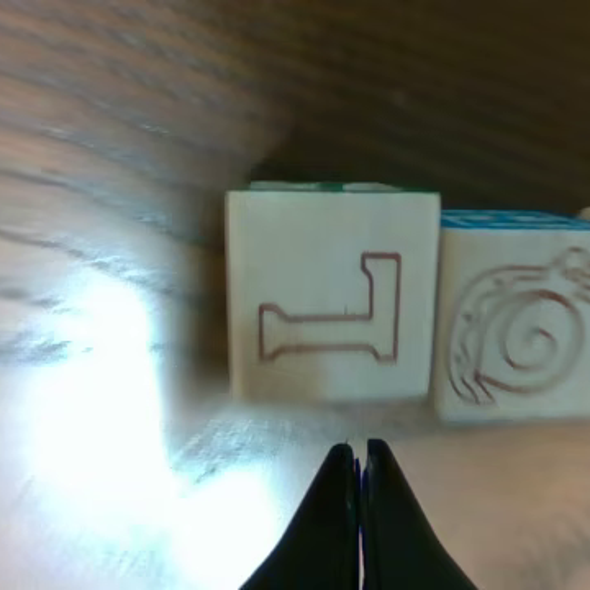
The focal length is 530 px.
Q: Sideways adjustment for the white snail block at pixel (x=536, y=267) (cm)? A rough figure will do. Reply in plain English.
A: From here, 3 centimeters right.
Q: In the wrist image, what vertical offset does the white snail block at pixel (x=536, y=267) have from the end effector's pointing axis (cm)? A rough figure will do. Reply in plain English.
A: A correction of 4 centimeters up.
